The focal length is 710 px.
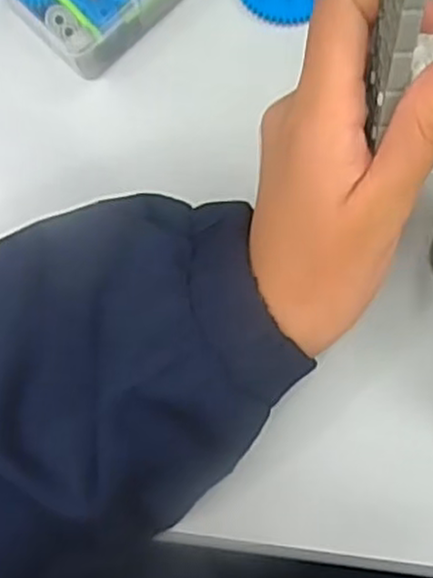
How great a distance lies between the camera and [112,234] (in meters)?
0.283

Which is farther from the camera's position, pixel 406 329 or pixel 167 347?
pixel 406 329

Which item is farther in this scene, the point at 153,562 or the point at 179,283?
the point at 153,562

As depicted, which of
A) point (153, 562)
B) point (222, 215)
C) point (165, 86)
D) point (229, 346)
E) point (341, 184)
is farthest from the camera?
point (153, 562)

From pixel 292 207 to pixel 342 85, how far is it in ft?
0.132

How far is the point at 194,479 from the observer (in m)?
0.278

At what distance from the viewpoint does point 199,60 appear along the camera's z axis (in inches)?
14.02

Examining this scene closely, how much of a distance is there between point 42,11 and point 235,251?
0.154 metres

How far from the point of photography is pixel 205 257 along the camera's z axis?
258 mm

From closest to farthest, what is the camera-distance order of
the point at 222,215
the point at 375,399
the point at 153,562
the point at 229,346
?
the point at 229,346 → the point at 222,215 → the point at 375,399 → the point at 153,562

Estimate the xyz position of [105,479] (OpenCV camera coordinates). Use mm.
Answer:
(-39, 67, 252)

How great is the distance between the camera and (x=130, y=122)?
1.179 feet

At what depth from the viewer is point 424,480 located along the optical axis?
31.7cm

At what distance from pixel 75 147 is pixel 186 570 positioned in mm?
245

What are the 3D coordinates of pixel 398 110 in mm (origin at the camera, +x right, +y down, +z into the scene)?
(56, -54, 214)

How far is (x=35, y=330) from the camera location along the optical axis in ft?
0.880

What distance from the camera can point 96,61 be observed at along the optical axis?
0.336 meters

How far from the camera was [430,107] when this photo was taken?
0.672 ft

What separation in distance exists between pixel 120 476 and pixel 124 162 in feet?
0.558

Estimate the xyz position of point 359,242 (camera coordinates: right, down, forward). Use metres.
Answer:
(0.045, -0.015, 0.221)

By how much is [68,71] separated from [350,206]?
19.2 cm
